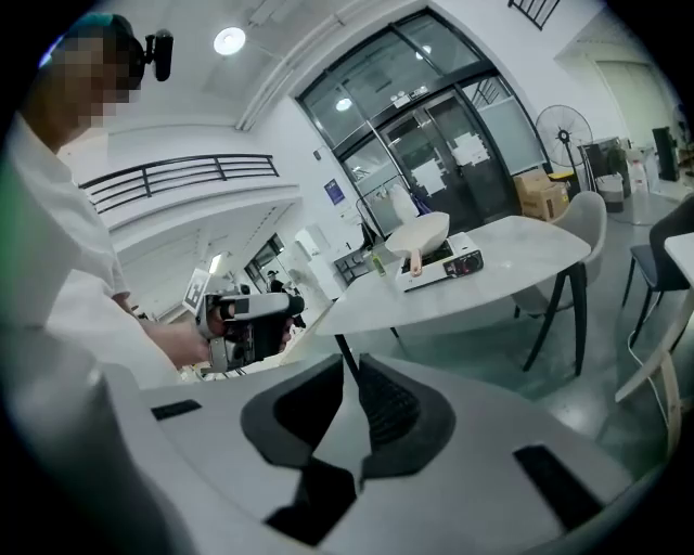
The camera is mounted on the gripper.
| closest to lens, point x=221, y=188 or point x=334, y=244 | Point x=221, y=188 |
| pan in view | Yes |
